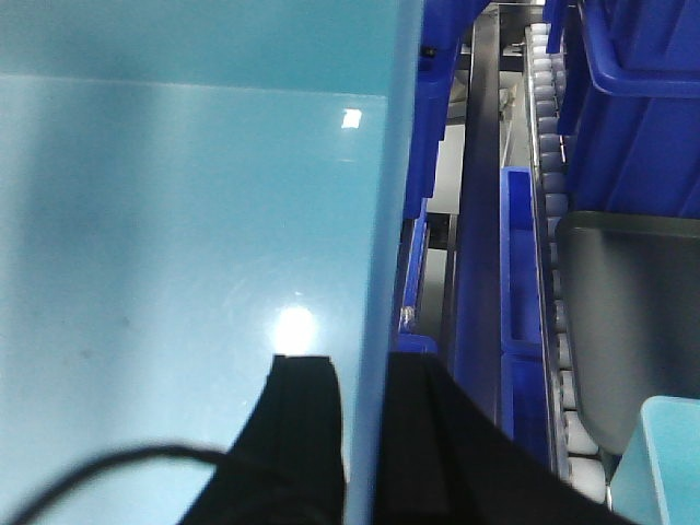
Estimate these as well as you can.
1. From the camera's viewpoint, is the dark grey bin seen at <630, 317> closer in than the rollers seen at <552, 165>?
Yes.
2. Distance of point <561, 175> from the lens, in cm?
63.0 cm.
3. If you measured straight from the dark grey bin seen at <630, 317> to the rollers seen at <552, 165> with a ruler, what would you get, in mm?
225 mm.
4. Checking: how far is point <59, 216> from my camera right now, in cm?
21.8 cm.
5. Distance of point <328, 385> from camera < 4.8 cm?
No.
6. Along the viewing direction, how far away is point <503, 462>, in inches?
3.0 in.
